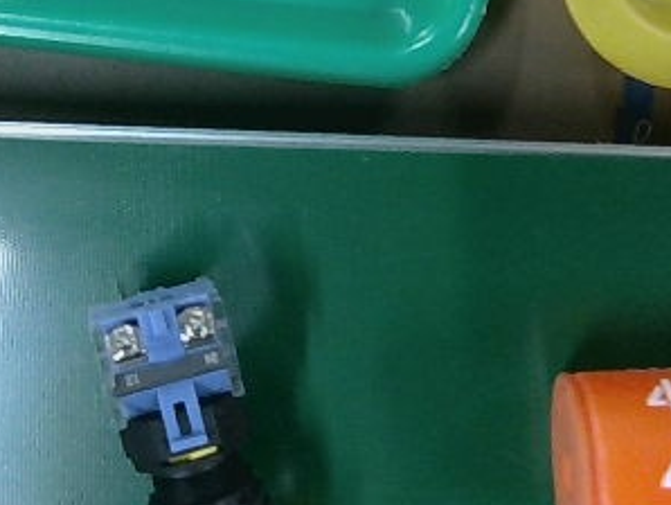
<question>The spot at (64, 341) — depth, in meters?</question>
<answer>0.261</answer>
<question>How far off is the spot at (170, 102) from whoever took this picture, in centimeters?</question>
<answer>31.6</answer>
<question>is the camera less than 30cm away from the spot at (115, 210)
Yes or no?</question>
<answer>Yes.</answer>
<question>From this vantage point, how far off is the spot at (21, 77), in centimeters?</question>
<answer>31.6</answer>
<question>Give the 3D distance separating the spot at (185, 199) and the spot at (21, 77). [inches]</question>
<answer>3.8</answer>
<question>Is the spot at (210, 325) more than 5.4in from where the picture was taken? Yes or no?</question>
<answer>Yes.</answer>
